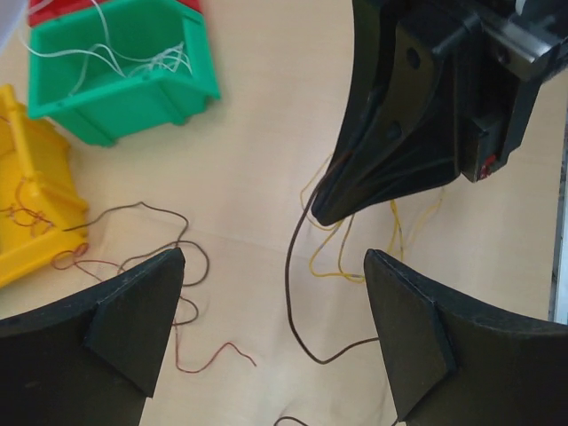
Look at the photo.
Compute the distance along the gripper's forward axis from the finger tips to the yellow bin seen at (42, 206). About 12 centimetres.
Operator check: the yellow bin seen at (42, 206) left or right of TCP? Left.
